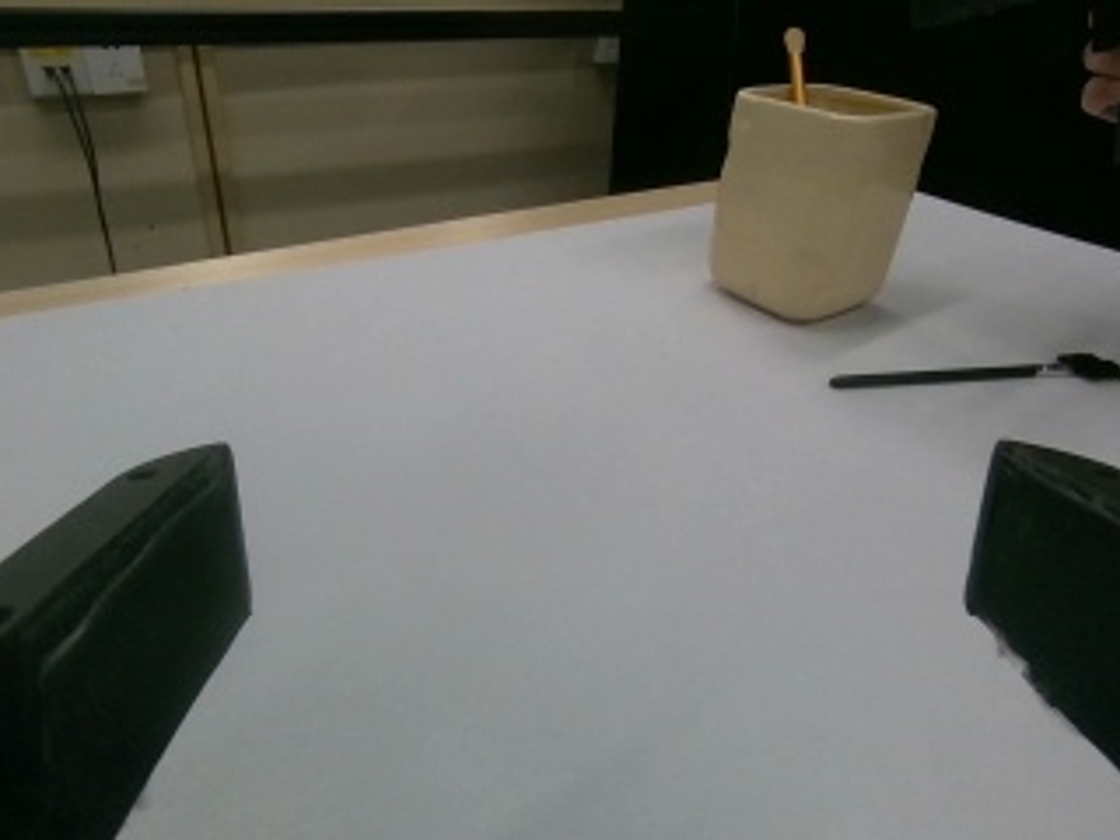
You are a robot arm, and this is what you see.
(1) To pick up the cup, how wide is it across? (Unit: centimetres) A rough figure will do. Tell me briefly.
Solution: Approximately 10 cm.
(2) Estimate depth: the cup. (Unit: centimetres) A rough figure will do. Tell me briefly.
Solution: Around 37 cm.
